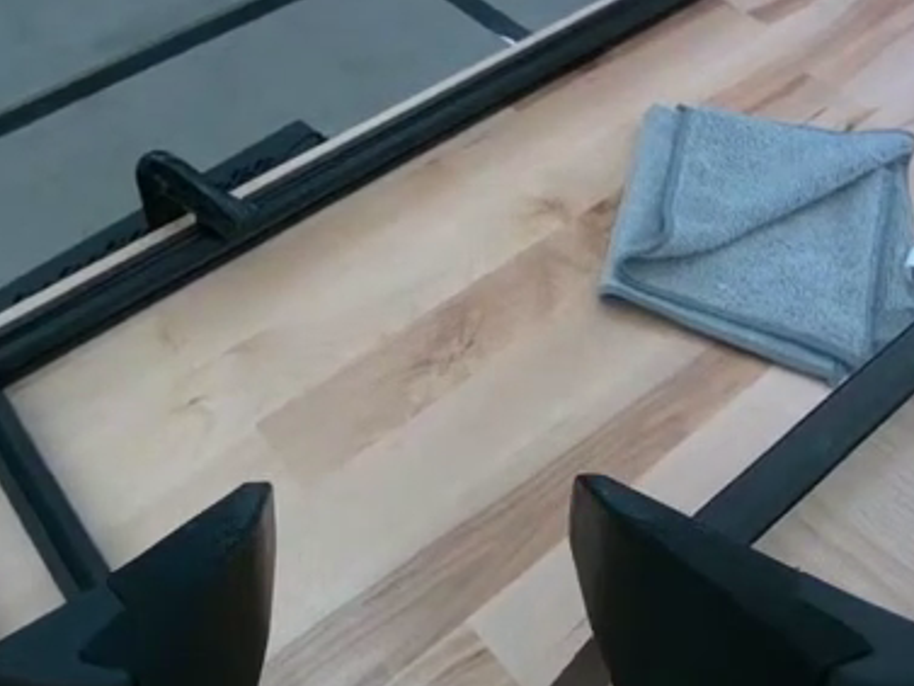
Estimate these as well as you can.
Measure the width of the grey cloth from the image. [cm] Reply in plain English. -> The true width of the grey cloth is 15.1 cm.
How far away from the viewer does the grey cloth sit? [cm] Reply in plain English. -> The camera sees the grey cloth at a depth of 42.0 cm.
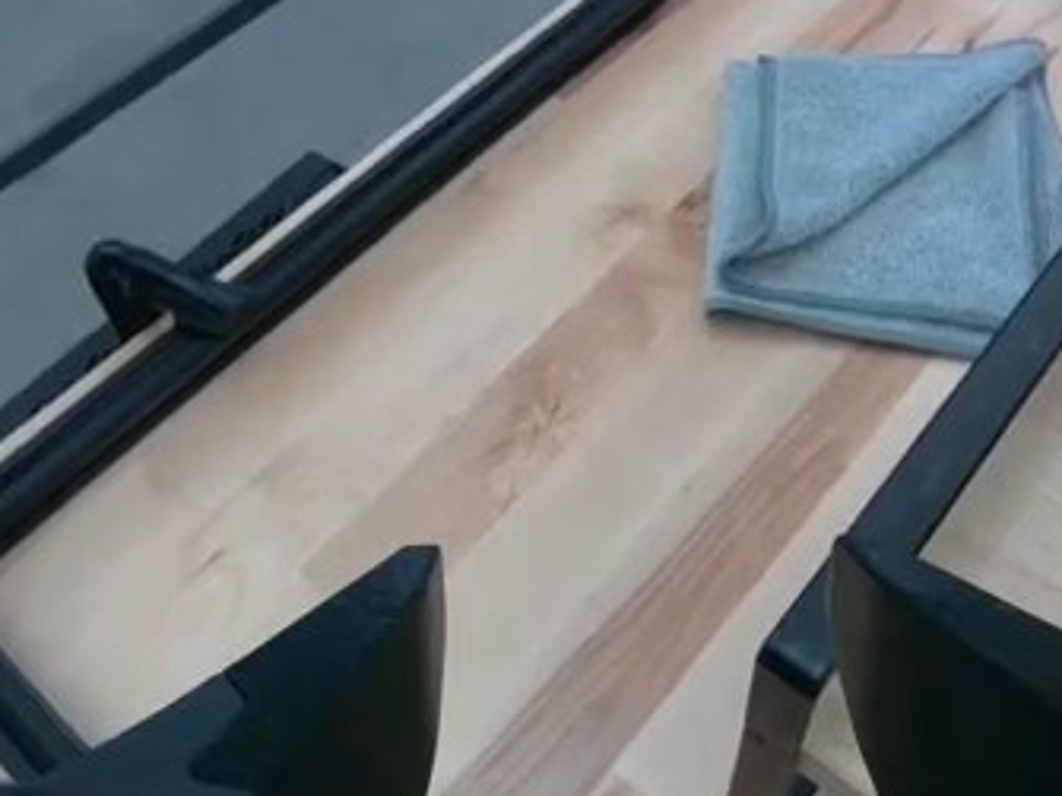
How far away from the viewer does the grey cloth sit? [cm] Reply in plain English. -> The camera sees the grey cloth at a depth of 43.7 cm.
